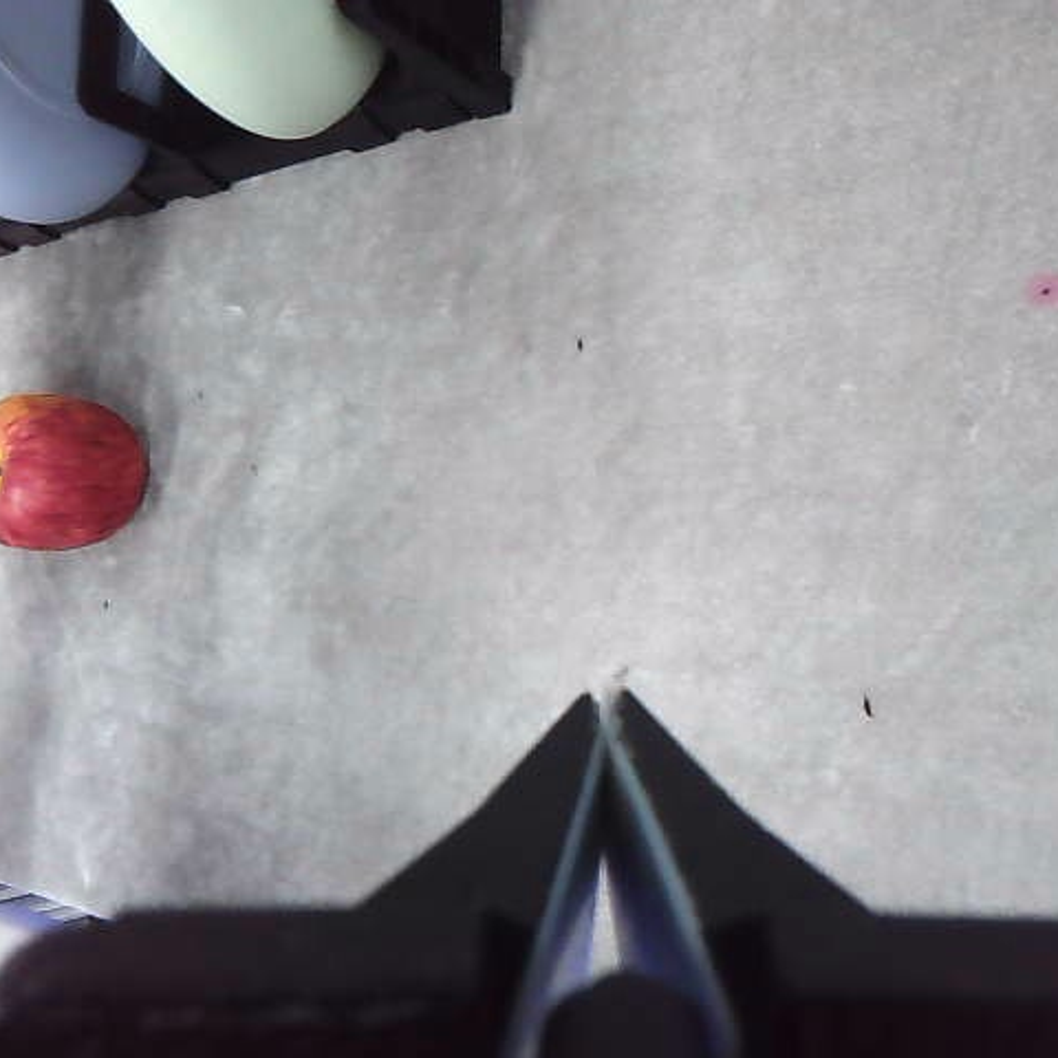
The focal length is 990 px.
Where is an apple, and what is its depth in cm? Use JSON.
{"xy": [56, 461], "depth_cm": 44.6}
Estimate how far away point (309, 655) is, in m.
0.431
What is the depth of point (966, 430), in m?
0.297
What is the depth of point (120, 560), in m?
0.504
